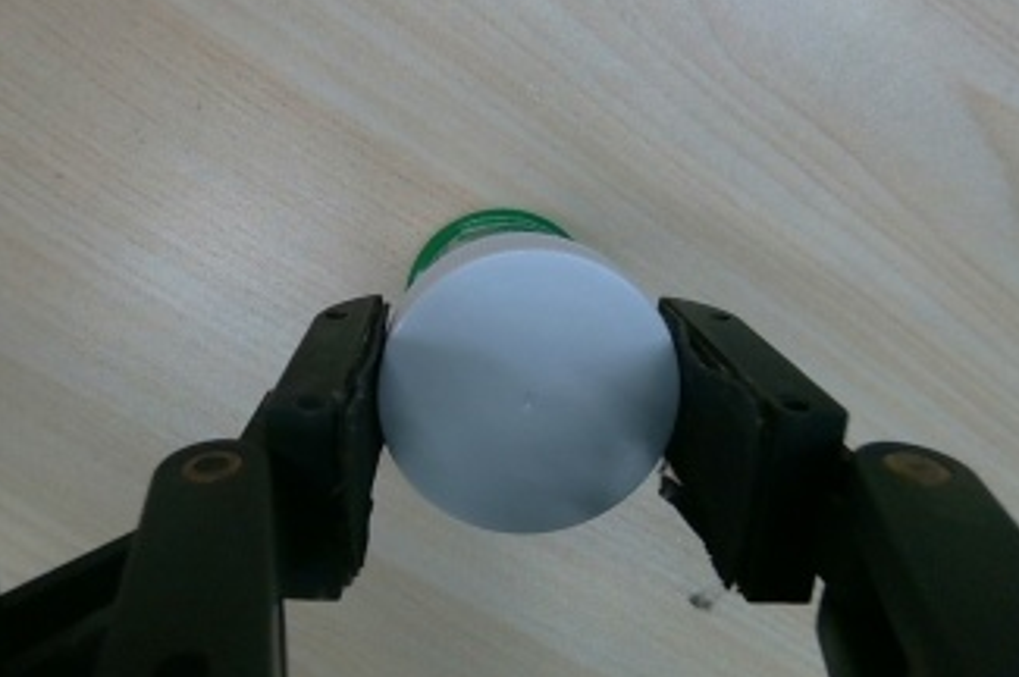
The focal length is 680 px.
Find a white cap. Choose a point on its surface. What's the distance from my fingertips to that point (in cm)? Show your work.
Where the fingertips would meet: pixel (513, 346), depth ≈ 11.2 cm
White cap: pixel (528, 377), depth ≈ 8.6 cm
Ahead = object depth − fingertip depth = 8.6 − 11.2 = -2.6 cm
Right of the fingertips ≈ 0.0 cm
Down from the fingertips ≈ 0.2 cm
Straight-line distance = √(ahead² + right² + down²) = √((-2.6)² + 0.0² + 0.2²) = 2.6 cm
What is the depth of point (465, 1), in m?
0.128
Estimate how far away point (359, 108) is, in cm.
13.2
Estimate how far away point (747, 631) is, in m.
0.160
